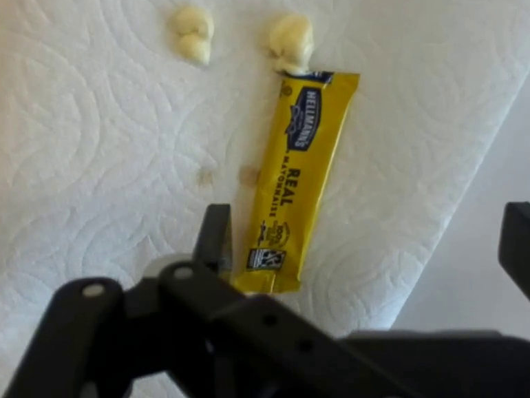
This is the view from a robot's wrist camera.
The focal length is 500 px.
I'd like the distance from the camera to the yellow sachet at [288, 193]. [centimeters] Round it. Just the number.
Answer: 18
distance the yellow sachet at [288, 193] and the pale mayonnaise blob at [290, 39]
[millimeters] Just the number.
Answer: 56
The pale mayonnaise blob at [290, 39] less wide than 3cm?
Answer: Yes
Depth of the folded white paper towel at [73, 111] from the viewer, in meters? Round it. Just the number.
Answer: 0.16
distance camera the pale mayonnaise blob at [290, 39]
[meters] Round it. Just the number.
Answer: 0.15
